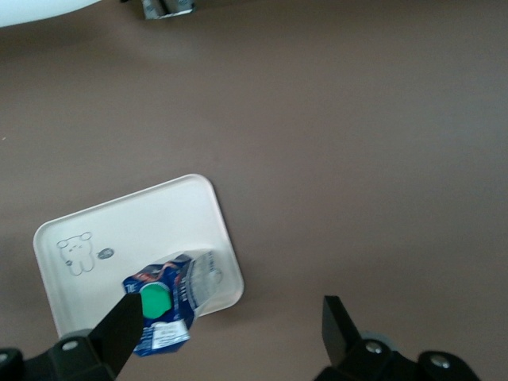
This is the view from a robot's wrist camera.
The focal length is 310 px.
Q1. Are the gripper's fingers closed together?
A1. No, they are apart.

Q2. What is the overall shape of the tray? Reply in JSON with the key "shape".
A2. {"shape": "rectangle with rounded corners"}

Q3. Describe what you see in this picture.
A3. A white tray with a simple animal drawing sits on a plain brownish surface. A blue carton-like package with a green cap lies partly on the tray. Two black gripper fingers reach in from the bottom of the picture, and parts of other objects show at the top left.

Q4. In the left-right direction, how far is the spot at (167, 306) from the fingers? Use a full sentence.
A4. The lateral move that lines the hand up with the spot at (167, 306) is 8 centimetres to the left.

